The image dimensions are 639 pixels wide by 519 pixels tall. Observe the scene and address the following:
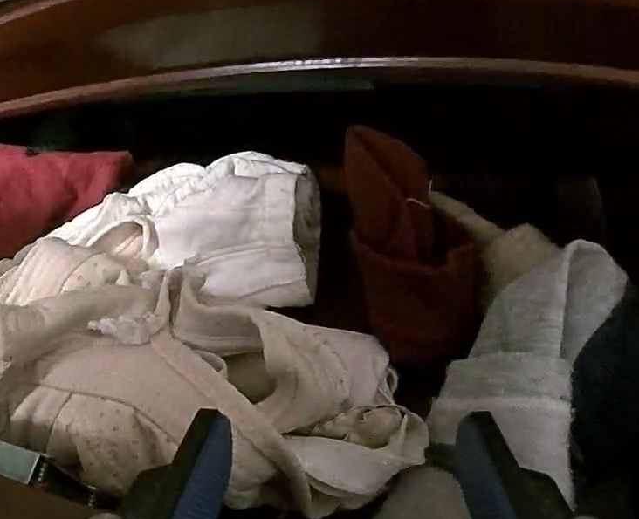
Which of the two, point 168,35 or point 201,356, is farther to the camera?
point 168,35

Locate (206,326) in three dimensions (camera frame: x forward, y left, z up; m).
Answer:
(0.153, 0.033, -0.019)

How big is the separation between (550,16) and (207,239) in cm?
14.5

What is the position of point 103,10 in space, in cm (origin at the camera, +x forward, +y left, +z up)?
(19.0, 8.8, 10.2)

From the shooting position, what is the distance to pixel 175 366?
0.142m

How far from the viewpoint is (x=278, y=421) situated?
5.47 inches

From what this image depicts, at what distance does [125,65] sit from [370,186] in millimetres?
116

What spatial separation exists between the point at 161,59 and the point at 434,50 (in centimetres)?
10.8

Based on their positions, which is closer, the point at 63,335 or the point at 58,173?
the point at 63,335

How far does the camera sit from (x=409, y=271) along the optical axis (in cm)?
17.7

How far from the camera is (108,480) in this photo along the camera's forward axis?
135 mm

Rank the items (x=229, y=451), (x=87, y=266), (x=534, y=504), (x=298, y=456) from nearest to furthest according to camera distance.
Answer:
(x=534, y=504) < (x=229, y=451) < (x=298, y=456) < (x=87, y=266)

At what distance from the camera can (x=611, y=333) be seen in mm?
142

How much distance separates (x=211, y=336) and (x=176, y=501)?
7.2cm

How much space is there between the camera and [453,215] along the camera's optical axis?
189 millimetres

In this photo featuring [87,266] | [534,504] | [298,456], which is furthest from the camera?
[87,266]

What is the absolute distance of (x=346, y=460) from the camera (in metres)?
0.140

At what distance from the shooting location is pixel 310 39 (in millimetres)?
185

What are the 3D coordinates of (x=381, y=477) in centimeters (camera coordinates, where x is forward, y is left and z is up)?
(14.0, -1.7, -6.0)

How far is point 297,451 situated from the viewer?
13.8 cm

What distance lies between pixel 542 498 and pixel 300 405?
0.076 metres

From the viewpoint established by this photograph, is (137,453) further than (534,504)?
Yes

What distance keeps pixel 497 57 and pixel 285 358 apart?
0.125 metres
